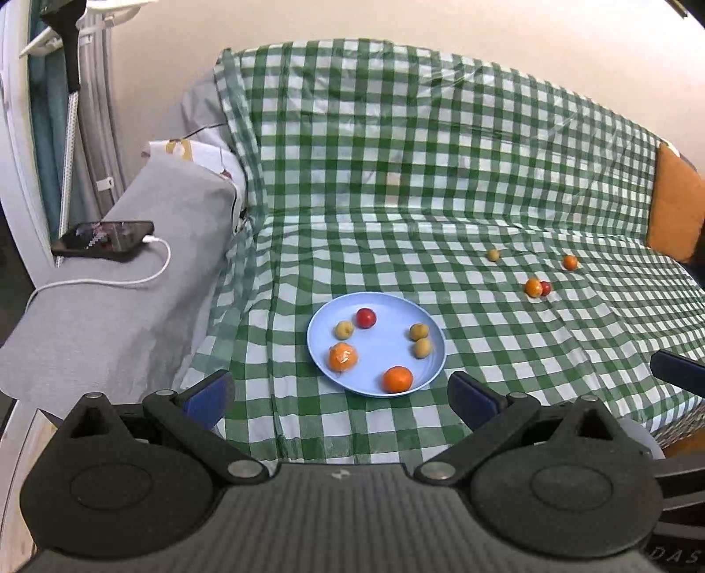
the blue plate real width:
19.5 cm.
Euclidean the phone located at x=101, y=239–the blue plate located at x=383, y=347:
41.7 cm.
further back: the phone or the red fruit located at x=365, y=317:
The red fruit.
